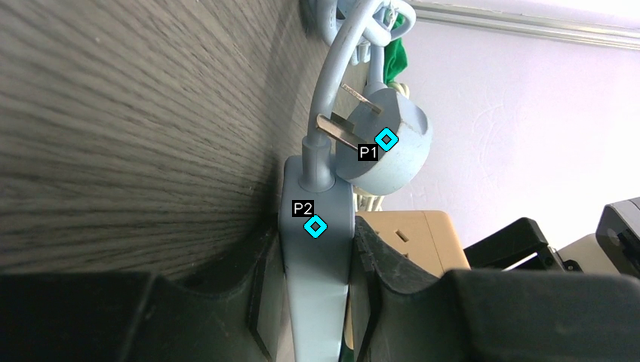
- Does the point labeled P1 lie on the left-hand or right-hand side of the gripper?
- right
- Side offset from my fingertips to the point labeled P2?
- right by 1 mm
